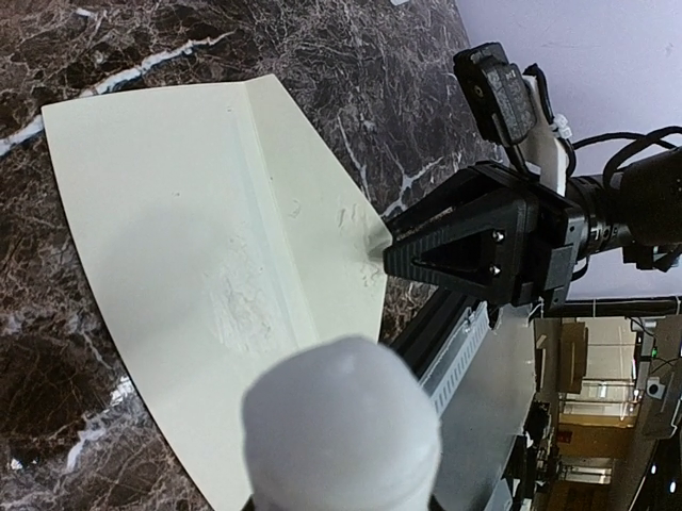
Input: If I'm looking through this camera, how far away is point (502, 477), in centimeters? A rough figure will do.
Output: 57 cm.
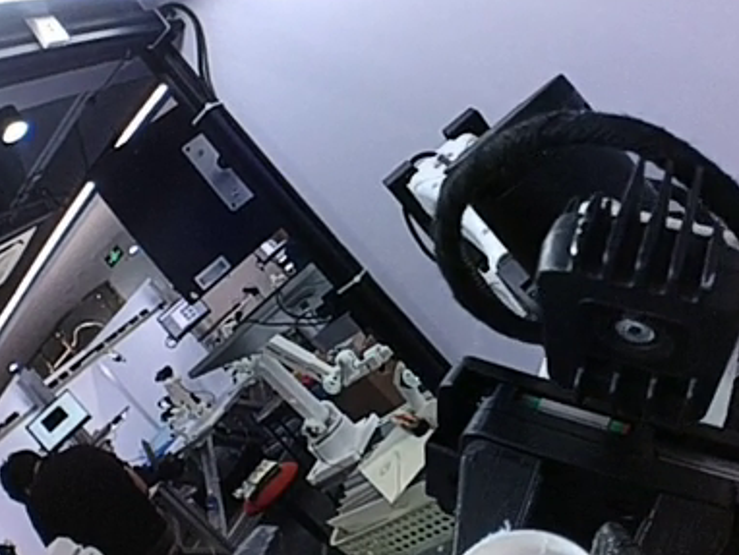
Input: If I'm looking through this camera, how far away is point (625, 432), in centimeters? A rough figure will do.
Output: 16 cm.
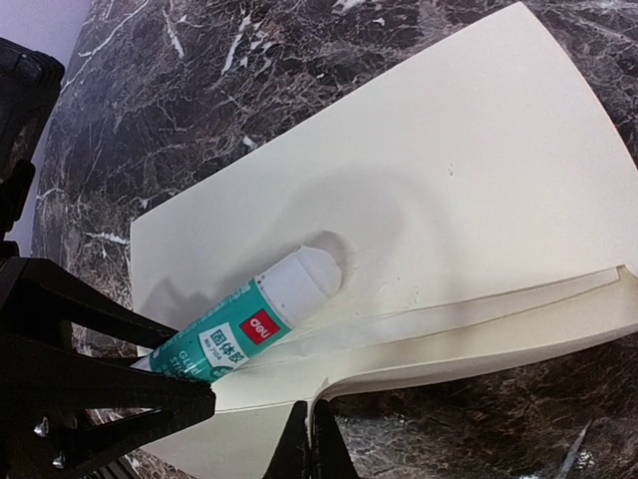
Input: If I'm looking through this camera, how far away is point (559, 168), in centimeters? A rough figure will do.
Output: 8 cm.
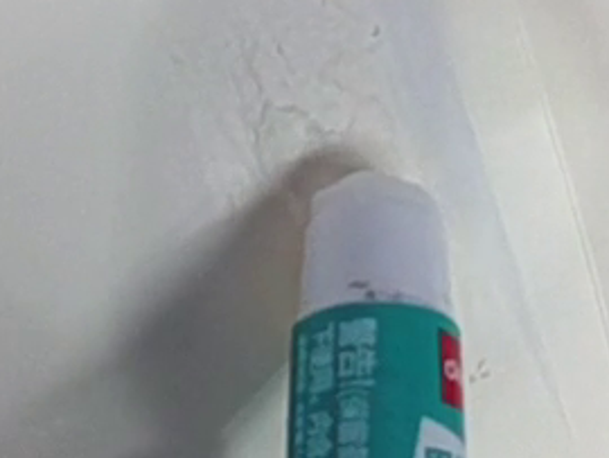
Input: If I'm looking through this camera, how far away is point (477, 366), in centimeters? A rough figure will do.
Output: 14 cm.
